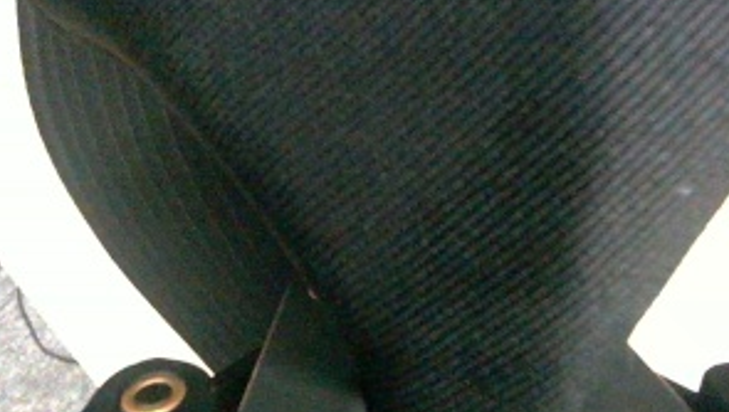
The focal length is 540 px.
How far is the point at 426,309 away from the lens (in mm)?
63

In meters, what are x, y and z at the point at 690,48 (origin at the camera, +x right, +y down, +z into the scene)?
(0.031, -0.015, 0.051)

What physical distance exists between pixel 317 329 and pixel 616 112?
49 mm

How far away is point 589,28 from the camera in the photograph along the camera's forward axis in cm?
5.1

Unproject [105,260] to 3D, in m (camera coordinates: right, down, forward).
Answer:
(-0.176, 0.037, 0.360)

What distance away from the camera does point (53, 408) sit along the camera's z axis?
3.106 ft

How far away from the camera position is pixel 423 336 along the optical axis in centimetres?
6.4

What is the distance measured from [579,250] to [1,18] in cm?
44.4

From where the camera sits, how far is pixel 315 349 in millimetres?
74

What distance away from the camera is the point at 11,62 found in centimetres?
36.8

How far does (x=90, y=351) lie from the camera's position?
1.155ft

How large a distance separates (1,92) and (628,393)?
0.43 metres

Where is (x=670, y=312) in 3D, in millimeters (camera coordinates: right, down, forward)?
(222, 77, 395)

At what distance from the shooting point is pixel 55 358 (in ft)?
3.13

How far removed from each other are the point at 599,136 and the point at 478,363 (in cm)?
2.8

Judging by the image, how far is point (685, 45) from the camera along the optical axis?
2.01 inches

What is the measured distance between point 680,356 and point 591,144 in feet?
1.35
